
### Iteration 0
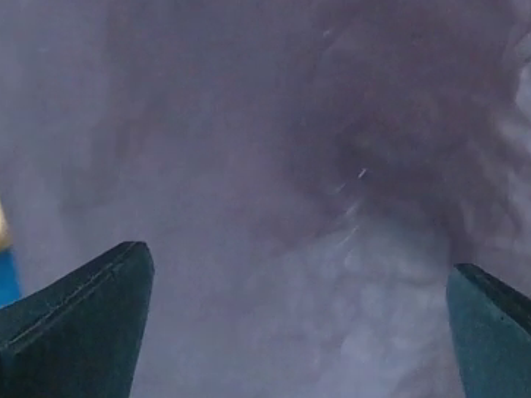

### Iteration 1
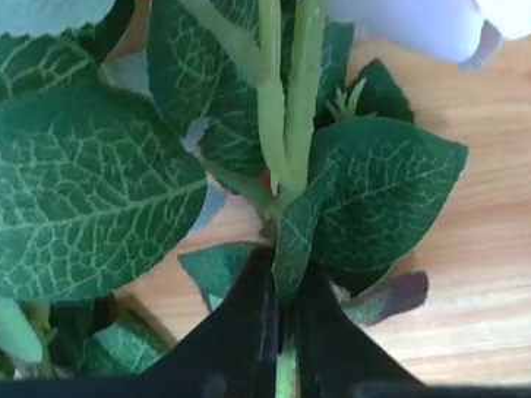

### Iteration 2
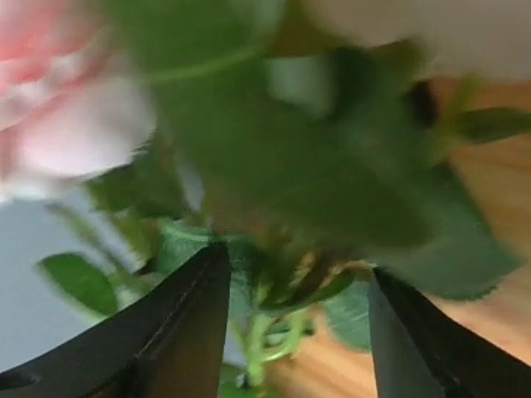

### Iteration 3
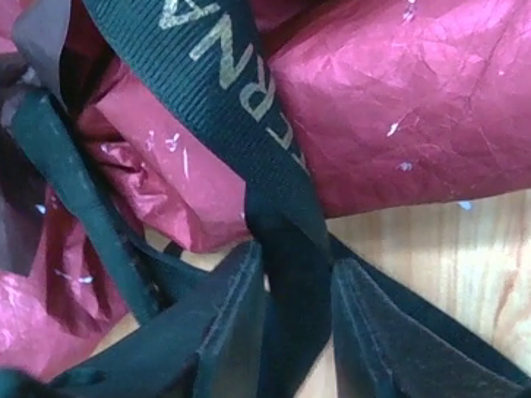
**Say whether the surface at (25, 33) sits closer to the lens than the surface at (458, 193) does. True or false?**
False.

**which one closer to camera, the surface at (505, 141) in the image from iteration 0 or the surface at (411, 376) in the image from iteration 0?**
It's the surface at (505, 141) in the image from iteration 0.

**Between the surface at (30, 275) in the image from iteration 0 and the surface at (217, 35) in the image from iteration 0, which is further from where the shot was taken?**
I think the surface at (30, 275) in the image from iteration 0.

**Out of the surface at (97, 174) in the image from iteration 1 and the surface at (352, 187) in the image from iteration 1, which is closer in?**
Looks like the surface at (97, 174) in the image from iteration 1.

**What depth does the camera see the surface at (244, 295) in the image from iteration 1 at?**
114 mm or so.

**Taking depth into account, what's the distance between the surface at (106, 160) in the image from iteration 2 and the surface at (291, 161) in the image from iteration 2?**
My estimate is 29 mm.

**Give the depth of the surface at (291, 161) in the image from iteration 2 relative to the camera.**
Maybe 99 mm.

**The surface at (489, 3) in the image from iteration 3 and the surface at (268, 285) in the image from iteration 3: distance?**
~77 mm

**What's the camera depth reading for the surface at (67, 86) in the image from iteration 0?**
Close to 197 mm.

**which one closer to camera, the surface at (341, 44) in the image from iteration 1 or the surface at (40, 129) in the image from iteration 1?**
Looks like the surface at (40, 129) in the image from iteration 1.

